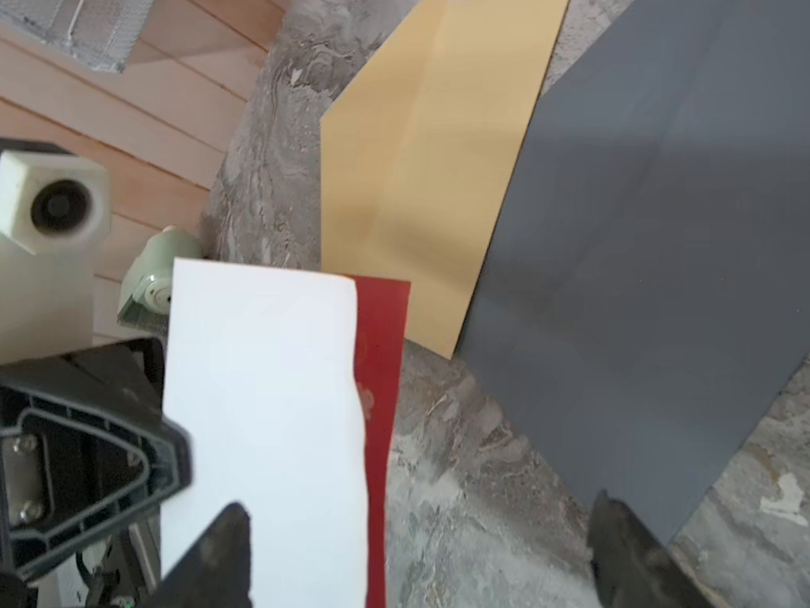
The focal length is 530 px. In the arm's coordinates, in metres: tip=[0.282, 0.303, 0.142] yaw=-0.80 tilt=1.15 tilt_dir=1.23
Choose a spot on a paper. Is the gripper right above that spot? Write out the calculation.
Paper: pixel (423, 127)
Where the gripper would land: (699, 539)
Offset right in the image: about -0.128 m
Offset up in the image: about 0.227 m
Image right, in the arm's axes = (cos(yaw), sin(yaw)) = (cos(-0.80), sin(-0.80)) = (0.697, -0.717)
Image up, in the arm's axes = (-sin(yaw), cos(yaw)) = (0.717, 0.697)
Move = offset right * image right + offset up * image up = -0.128 * (0.697, -0.717) + 0.227 * (0.717, 0.697) = (0.074, 0.250) m
Target = tip + move = (0.282, 0.303) + (0.074, 0.250) = (0.356, 0.553) m
Length of the move = sqrt(0.074^2 + 0.250^2) = 0.261 m
Lined up (within 0.02 m)? 0.261 >= 0.02, so no
